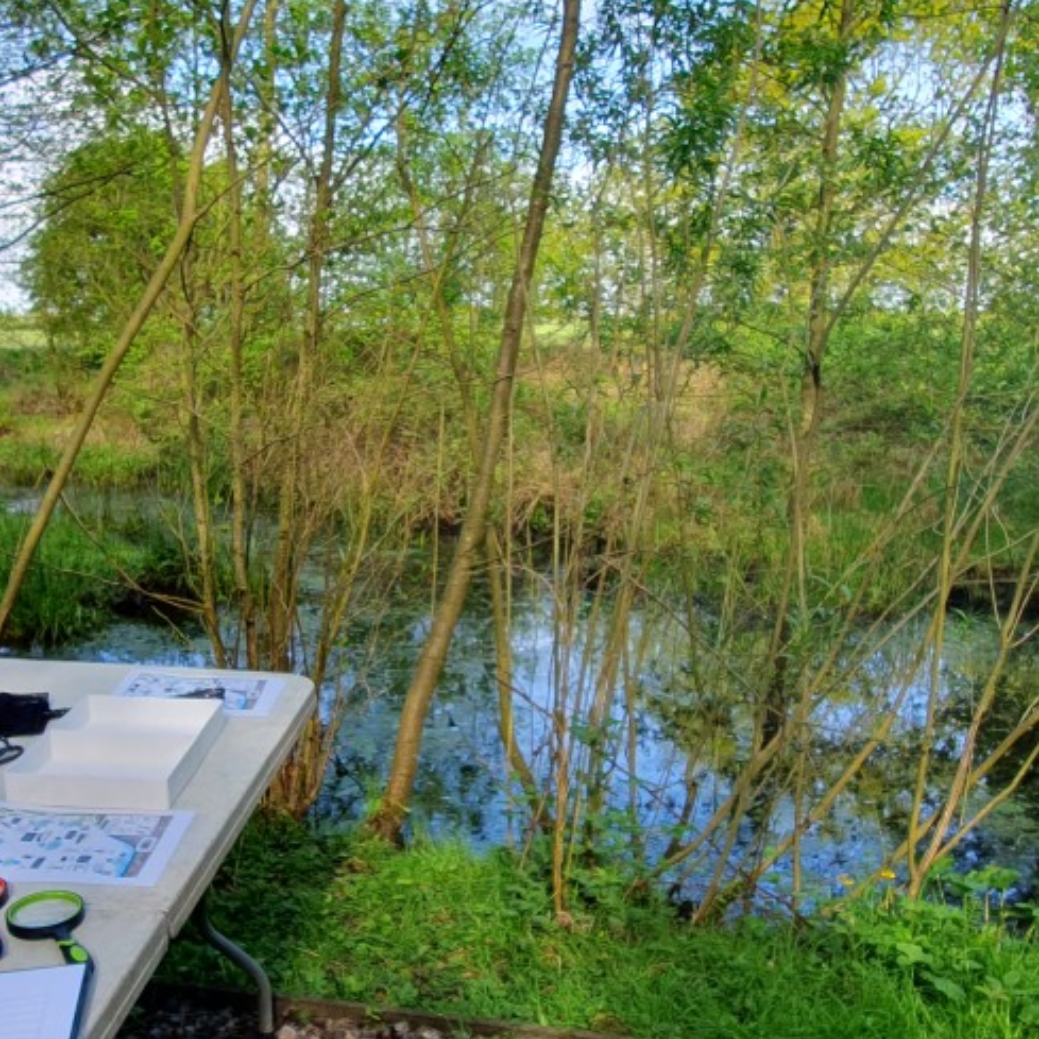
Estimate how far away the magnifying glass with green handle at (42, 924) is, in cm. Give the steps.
Edges: (3, 917), (85, 917)
Real span ≈ 10.4 cm
Apparent span = 85 − 3 = 82 px
Focal length ≈ 1010 px
Distance from the camera = focal length × real span ÷ apparent span = 1010 × 10.4 ÷ 82 = 128.1 cm
